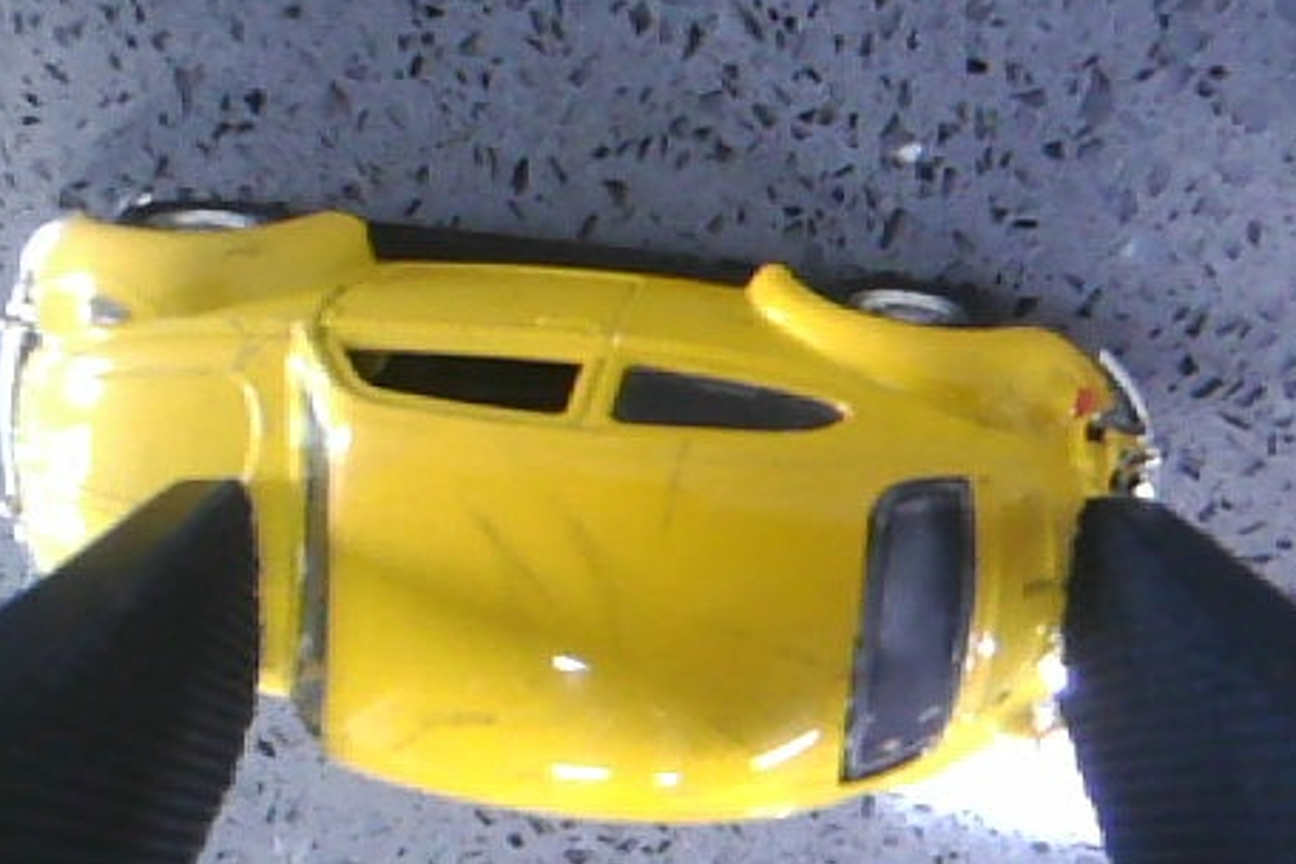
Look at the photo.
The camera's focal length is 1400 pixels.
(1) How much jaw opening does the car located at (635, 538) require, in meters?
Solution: Around 0.054 meters across.
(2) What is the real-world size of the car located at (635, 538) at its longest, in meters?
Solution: It measures roughly 0.092 meters.
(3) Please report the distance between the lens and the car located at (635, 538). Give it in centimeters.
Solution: 11.0 centimeters from the camera.
